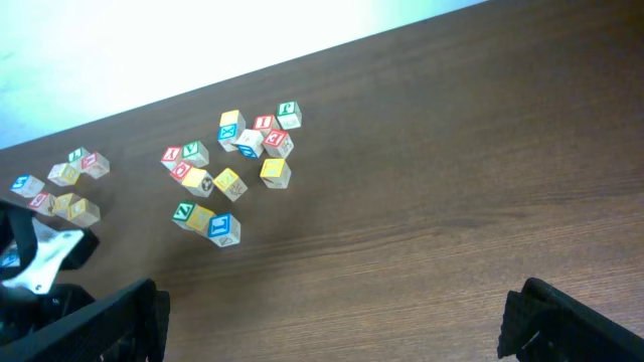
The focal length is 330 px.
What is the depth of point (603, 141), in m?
0.383
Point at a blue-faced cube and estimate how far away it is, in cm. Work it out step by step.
Position in the image: (224, 232)
Endpoints: (224, 214), (224, 246)
Apparent size = 246 − 214 = 32 px
Physical size ≈ 4.3 cm
Distance from the camera = focal length × physical size ÷ apparent size = 330 × 4.3 ÷ 32 = 44.3 cm
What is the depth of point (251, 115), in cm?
58.0
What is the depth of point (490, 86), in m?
0.476
